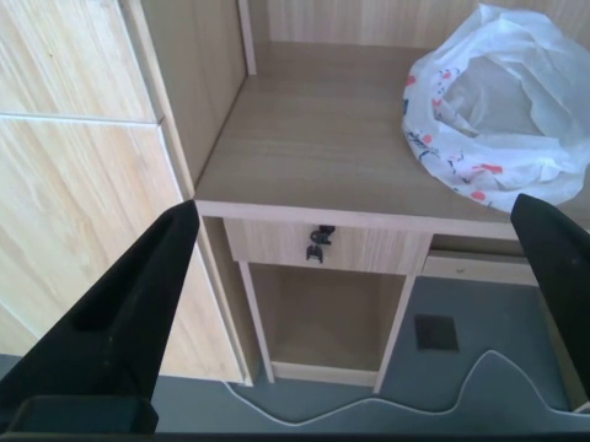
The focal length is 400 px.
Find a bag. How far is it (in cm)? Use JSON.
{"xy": [513, 98], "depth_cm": 64.2}
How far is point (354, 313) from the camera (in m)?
1.019
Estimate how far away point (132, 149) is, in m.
0.460
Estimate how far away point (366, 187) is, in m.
0.532
